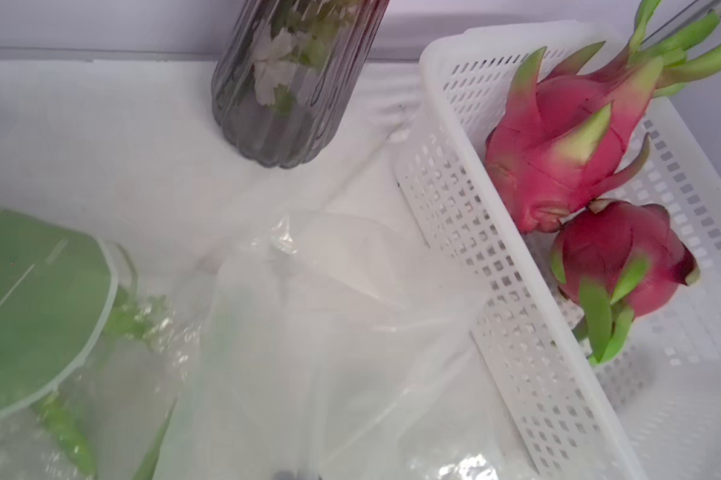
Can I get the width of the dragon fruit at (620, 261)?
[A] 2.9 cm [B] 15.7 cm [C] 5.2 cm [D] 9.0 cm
[D] 9.0 cm
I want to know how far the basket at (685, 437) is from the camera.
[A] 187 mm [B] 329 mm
[B] 329 mm
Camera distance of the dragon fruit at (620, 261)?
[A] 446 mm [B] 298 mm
[B] 298 mm
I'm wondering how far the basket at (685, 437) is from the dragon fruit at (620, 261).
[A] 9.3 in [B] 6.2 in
[B] 6.2 in
